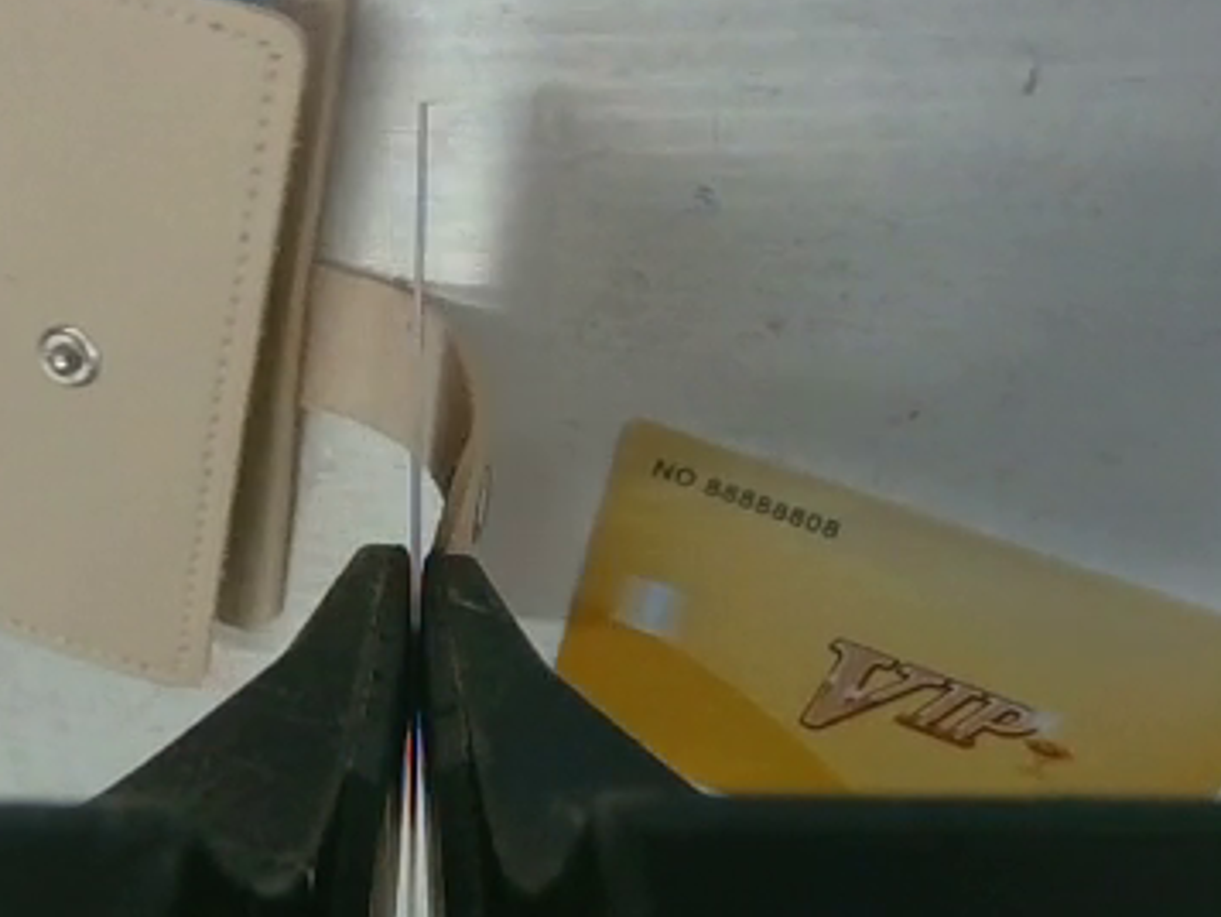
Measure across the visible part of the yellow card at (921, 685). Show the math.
Real size ≈ 8.4 cm
Endpoints: (587, 574), (1220, 785)
Size in the image = √((1220 − 587)² + (785 − 574)²) = 667 px
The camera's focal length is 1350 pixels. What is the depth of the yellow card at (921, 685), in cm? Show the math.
Distance from the camera = focal length × real size / size in the image = 1350 × 8.4 / 667 = 17.0 cm
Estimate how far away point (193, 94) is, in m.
0.158
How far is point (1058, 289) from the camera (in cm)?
15.2
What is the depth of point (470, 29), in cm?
16.2
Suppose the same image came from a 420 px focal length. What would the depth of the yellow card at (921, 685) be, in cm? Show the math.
Distance from the camera = focal length × real size / size in the image = 420 × 8.4 / 667 = 5.3 cm
